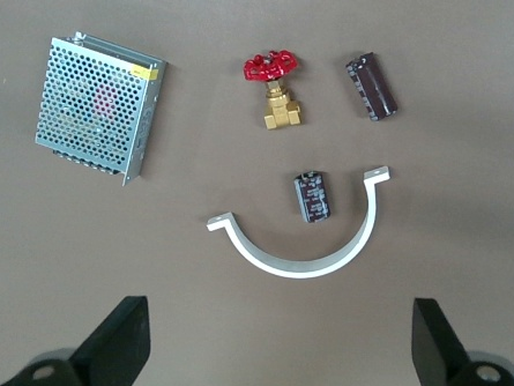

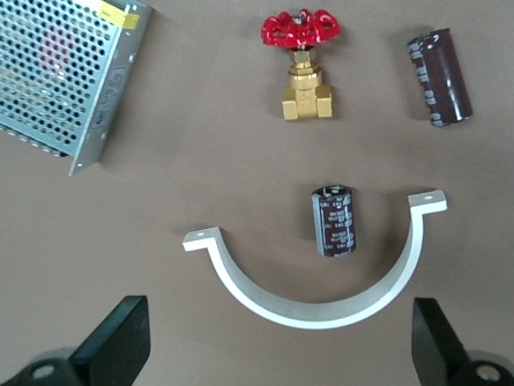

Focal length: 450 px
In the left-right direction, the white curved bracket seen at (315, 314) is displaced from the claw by 1.6 cm right.
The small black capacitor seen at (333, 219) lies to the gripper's right.
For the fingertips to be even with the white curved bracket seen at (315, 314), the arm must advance 18.9 cm.
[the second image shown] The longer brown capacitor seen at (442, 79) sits 19.9 cm from the gripper's fingertips.
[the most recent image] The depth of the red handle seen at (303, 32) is 28.0 cm.
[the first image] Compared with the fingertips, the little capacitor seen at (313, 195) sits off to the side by 1.5 cm right.
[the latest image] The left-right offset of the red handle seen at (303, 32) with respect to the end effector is 0.7 cm right.
